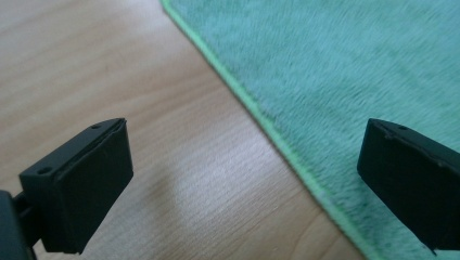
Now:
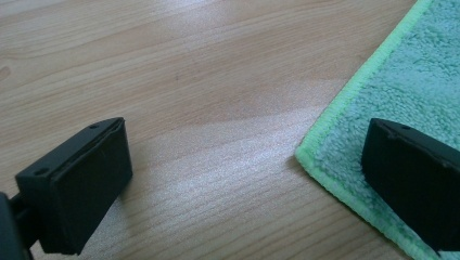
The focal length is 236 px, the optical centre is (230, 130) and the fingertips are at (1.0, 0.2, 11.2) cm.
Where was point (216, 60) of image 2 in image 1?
[137, 50]
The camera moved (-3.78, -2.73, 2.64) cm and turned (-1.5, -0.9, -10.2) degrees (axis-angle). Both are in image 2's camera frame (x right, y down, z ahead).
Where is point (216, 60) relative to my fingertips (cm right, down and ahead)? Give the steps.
Match in image 1: (137, 50)
Lens distortion: small
Without the rotation = (137, 50) rotated by (1.5, 0.9, 10.2) degrees = (157, 29)
Disparity in x = 157 - 216 = -59 px
Pixels from centre = 157 - 230 = -73 px
Depth = (focal length · move right - pixels from centre · move ahead) / disparity = (236 · (-3.78) - (-73) · 2.64) / (-59) = (-892.08 - (-192.72)) / (-59) = -699.36 / (-59) = 11.9 cm
Right of the camera = (x - centre x) · depth / focal length = (216 - 230) · 11.9 / 236 = -0.7 cm
Down from the camera = (y - centre y) · depth / focal length = (60 - 130) · 11.9 / 236 = -3.5 cm
From the fingertips = (right, down, depth) - fingertips = (-0.7, -3.5, 11.9) - (1.0, 0.2, 11.2) = (-1.7, -3.7, 0.7) cm
Would closing now pinch that exact spot? no
